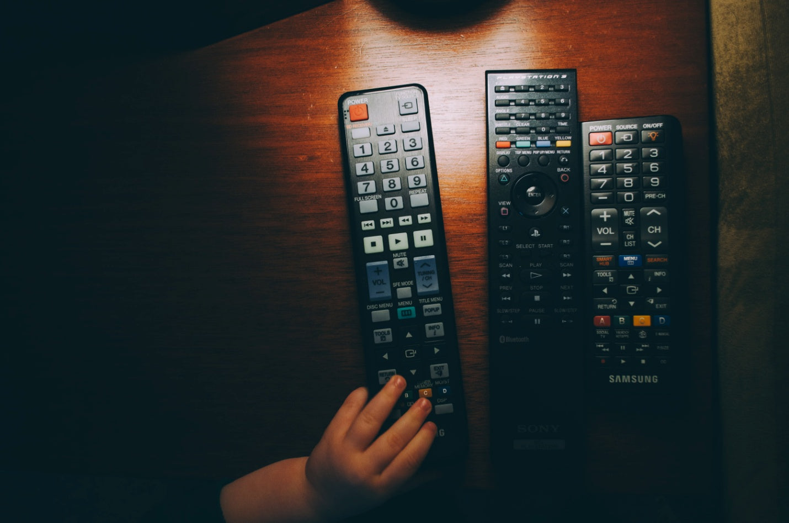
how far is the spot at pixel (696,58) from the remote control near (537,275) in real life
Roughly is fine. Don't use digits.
six inches
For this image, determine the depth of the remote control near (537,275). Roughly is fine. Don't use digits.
eleven inches
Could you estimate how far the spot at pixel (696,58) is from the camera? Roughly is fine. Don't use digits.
eleven inches
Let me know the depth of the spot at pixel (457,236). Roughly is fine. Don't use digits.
twelve inches
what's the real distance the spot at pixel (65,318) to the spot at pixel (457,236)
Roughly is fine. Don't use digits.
ten inches
